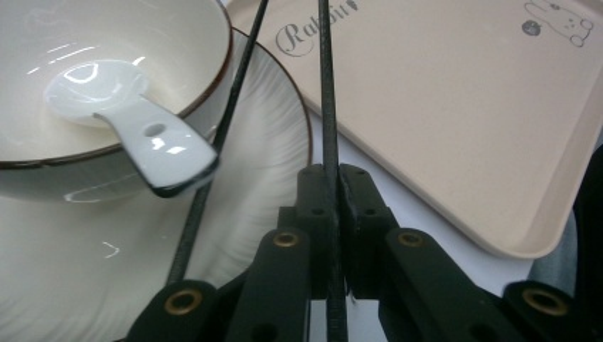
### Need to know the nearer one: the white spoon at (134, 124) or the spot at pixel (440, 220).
white spoon at (134, 124)

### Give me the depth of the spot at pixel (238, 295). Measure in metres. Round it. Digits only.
0.06

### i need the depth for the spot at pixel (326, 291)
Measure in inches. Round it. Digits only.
3

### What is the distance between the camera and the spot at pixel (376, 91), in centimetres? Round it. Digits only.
22

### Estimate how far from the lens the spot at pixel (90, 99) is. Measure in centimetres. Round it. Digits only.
14

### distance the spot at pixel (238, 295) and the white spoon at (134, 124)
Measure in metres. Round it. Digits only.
0.06

